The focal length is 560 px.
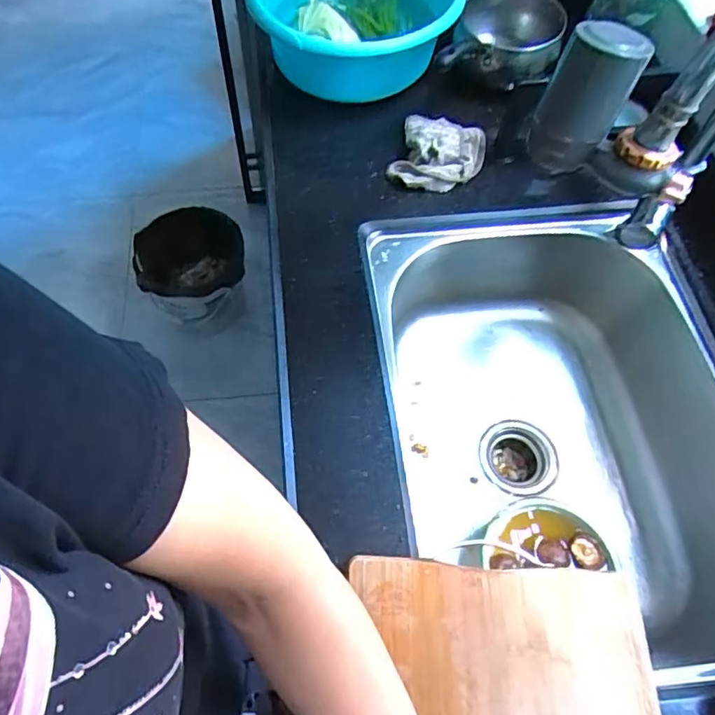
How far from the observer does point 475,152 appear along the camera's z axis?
2.634 feet

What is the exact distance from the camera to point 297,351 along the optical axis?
681 mm

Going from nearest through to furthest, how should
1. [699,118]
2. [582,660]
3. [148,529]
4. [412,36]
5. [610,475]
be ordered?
1. [148,529]
2. [582,660]
3. [699,118]
4. [412,36]
5. [610,475]

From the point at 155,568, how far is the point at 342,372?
1.468 ft

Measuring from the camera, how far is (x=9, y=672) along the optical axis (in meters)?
0.145

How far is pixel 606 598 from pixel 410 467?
0.324 metres

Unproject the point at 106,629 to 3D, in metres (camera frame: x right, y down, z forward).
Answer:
(-0.083, 0.089, 0.180)

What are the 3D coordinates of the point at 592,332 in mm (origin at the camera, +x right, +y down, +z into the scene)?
(360, -40, 899)

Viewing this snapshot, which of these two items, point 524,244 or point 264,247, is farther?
point 264,247

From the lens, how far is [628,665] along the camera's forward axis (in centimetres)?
52.5

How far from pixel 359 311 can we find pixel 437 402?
0.875ft

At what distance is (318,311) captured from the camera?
0.704 m

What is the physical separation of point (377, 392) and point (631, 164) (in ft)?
1.090

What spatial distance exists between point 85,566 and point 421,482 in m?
0.667

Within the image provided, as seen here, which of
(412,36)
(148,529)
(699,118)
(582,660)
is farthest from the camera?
(412,36)

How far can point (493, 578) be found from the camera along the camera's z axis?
552 mm

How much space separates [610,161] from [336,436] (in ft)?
1.229

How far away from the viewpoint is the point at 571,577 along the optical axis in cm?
55.7

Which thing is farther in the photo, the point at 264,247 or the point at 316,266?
the point at 264,247

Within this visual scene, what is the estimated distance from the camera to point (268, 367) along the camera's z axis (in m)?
1.517

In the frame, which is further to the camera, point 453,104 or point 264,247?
point 264,247

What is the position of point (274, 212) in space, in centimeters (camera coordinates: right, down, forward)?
(-12.0, -20.7, 78.6)

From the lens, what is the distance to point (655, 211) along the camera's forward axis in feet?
2.293
